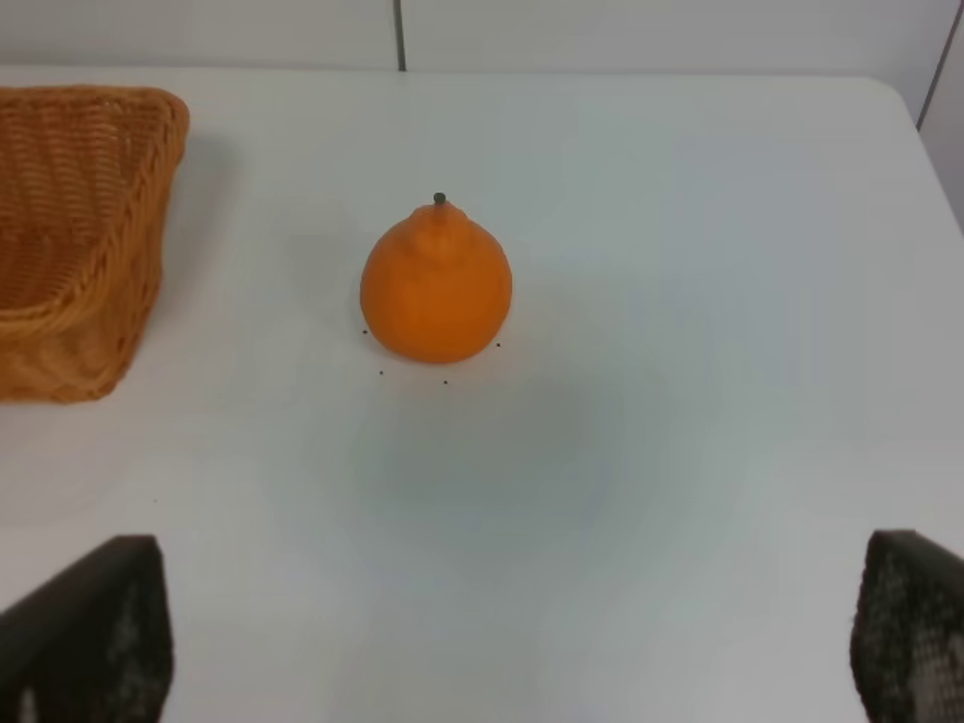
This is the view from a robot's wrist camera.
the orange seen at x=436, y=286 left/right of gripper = left
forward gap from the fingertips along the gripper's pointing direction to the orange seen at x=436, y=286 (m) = 0.335
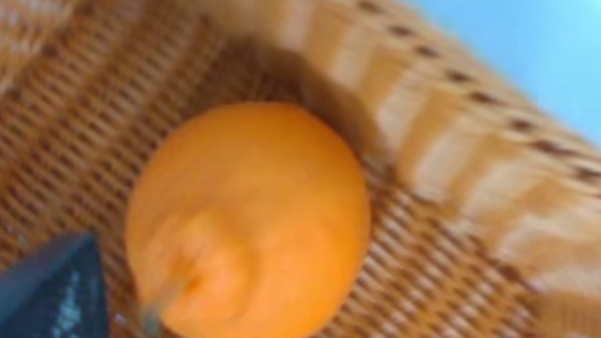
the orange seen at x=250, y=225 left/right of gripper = left
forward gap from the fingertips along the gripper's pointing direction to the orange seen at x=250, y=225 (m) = 0.104
